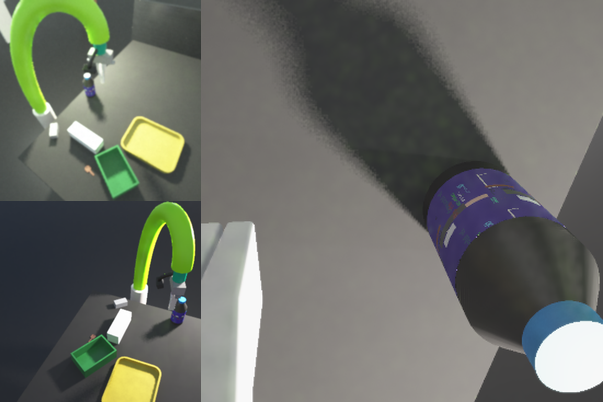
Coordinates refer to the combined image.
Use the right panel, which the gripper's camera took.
you're the gripper. is the bottle less than 19 cm from your fingertips? Return a boolean.
True
